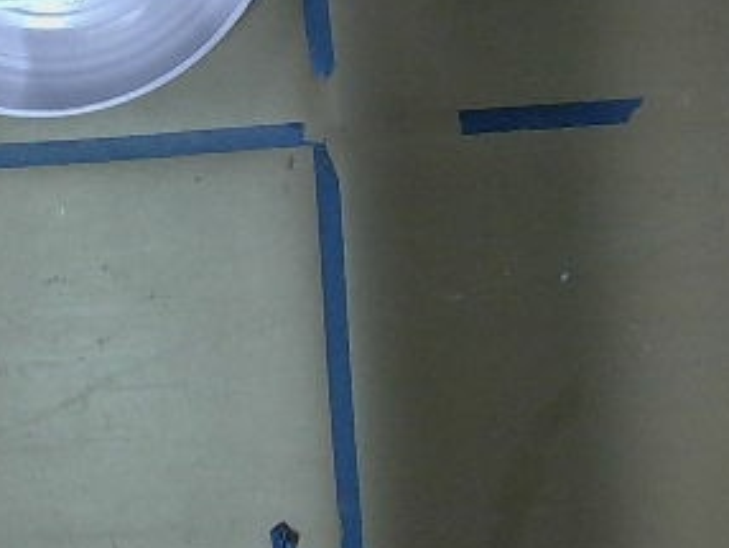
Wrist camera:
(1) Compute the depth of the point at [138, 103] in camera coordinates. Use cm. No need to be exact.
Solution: 47 cm
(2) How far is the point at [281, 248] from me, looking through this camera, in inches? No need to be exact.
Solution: 19 in
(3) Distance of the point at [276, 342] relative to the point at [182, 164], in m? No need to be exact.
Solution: 0.09 m
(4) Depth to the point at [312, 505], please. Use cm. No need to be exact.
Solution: 53 cm
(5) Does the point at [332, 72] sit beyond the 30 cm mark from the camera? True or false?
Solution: true
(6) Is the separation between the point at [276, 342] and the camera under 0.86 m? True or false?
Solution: true
